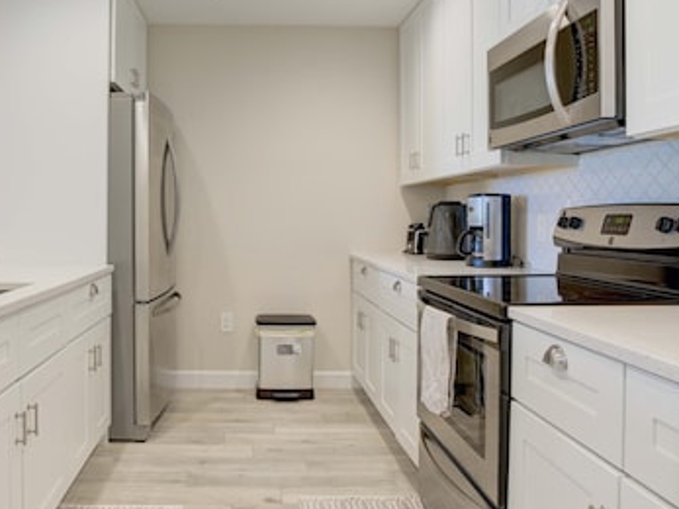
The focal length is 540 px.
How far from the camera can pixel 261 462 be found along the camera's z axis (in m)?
2.56

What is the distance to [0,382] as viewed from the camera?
1.38 meters

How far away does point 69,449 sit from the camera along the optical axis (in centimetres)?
194

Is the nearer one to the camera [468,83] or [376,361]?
[468,83]

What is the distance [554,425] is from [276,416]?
6.65ft

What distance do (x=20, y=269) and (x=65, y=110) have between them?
0.83m

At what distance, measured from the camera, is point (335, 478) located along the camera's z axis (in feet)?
8.12

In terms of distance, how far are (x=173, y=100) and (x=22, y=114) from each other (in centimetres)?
112

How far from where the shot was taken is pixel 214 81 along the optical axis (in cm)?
349

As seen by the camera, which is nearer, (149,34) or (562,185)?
(562,185)

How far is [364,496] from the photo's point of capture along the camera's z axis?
2.34 m

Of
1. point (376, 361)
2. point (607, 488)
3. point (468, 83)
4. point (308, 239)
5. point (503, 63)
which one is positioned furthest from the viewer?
point (308, 239)

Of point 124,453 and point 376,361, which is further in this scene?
point 376,361

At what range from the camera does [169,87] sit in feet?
11.3

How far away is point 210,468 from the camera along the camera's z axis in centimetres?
246

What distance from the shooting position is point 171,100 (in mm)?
3449

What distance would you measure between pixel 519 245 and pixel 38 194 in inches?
95.7

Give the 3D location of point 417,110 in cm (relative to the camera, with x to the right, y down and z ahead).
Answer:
(44, -86, 328)

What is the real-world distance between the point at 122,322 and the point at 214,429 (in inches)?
30.5

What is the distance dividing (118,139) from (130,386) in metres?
1.26

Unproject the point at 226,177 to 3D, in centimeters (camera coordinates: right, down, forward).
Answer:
(-78, -53, 354)

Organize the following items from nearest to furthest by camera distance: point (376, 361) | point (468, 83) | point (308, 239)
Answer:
point (468, 83)
point (376, 361)
point (308, 239)

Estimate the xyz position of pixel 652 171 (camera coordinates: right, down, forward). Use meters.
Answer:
(0.98, -0.28, 1.91)
